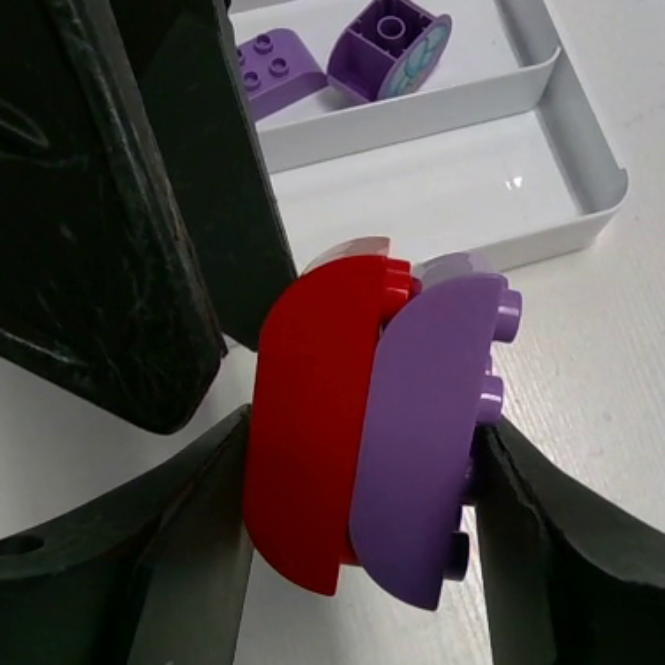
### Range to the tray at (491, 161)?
363 millimetres

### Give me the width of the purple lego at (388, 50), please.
48 millimetres

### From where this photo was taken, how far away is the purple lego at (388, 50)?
333 millimetres

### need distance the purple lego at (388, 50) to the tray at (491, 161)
77 millimetres

